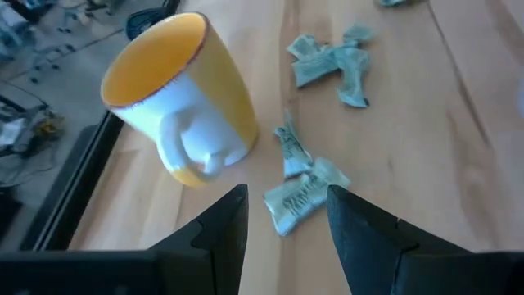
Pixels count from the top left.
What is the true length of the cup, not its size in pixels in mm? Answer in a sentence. The estimate for the length of the cup is 119 millimeters.
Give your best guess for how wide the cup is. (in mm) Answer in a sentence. The cup is approximately 76 millimeters in width.
